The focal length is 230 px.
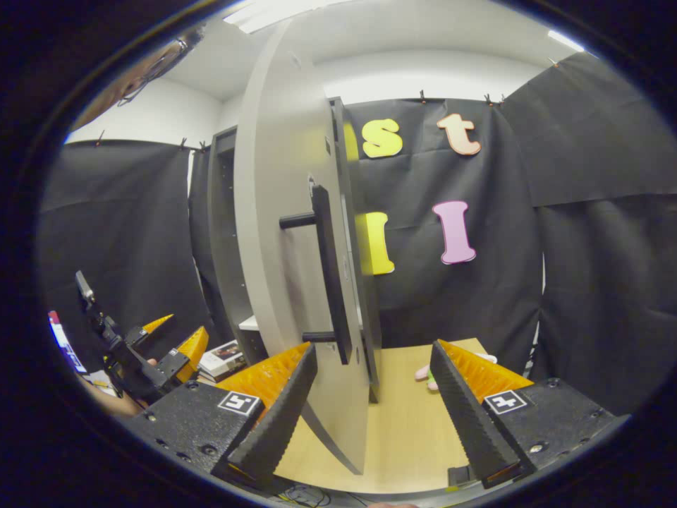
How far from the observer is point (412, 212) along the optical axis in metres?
1.019

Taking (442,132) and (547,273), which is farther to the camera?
(442,132)

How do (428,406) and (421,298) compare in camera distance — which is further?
(421,298)

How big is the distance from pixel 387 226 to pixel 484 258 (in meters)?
0.505

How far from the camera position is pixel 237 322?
0.588 metres

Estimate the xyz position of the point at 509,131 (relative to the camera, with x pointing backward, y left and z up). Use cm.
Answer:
(-82.8, -93.3, 82.1)

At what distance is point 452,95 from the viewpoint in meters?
0.941

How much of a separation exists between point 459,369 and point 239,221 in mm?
173

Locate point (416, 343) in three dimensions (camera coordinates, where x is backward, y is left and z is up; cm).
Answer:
(-100.3, -37.9, -51.1)

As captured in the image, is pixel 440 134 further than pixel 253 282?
Yes

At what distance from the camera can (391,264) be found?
1041 millimetres

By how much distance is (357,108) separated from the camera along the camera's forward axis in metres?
1.091

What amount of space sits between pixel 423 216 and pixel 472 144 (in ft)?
1.833

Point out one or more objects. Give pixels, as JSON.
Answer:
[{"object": "open grey cabinet door", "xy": [270, 233]}]

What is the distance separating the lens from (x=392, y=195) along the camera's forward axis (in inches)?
41.25

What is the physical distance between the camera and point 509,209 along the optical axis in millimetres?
858

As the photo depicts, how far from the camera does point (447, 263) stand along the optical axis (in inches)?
37.95

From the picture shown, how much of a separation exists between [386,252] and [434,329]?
495 mm
